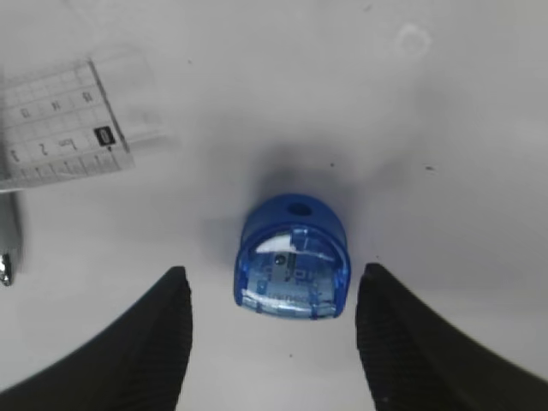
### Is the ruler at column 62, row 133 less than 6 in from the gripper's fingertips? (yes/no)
Yes

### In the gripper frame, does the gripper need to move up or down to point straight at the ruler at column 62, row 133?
Up.

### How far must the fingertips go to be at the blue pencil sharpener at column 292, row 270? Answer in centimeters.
About 0.7 cm.

